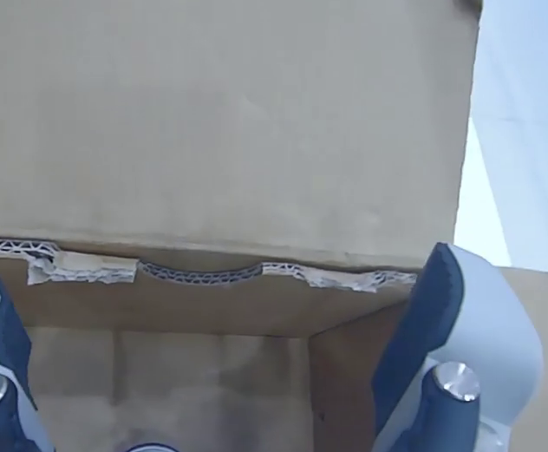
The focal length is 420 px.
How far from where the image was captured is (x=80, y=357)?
0.904 ft

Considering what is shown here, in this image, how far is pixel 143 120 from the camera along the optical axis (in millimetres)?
154

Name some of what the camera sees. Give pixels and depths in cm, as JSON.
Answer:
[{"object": "open box", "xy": [172, 121], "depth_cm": 15.6}]

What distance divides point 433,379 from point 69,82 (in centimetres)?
14.6

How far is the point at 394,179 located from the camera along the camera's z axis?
183 mm

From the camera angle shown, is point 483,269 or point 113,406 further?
point 113,406

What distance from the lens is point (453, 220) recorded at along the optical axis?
0.192m

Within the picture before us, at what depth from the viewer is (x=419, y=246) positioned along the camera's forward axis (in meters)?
0.185

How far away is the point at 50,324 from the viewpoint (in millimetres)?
273

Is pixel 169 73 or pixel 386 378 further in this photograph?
pixel 169 73

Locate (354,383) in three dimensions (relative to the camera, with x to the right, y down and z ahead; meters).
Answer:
(0.046, 0.095, 0.253)

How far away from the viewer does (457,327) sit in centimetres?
8.4

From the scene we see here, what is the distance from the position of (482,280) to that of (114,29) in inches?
5.69

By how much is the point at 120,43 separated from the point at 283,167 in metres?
0.077

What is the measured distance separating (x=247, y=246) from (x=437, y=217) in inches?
3.39

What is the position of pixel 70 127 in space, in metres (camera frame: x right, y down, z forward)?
(-0.074, -0.035, 0.146)

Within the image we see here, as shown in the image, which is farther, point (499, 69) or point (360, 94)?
point (499, 69)

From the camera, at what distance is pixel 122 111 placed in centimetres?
15.1
